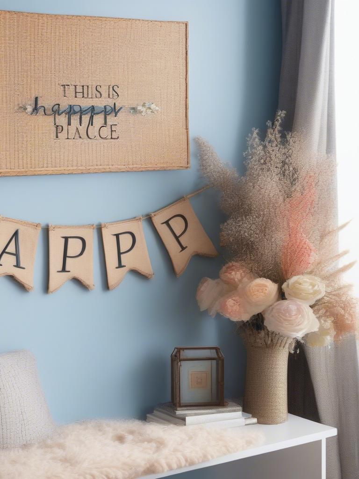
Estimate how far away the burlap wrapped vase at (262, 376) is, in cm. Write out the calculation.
Edge pixels: (265, 333), (267, 424)
Physical span ≈ 29.1 cm
Span in the image = √((267 − 265)² + (424 − 333)²) = 91 px
Focal length ≈ 620 px
Distance from the camera = focal length × physical span / span in the image = 620 × 29.1 / 91 = 198.3 cm
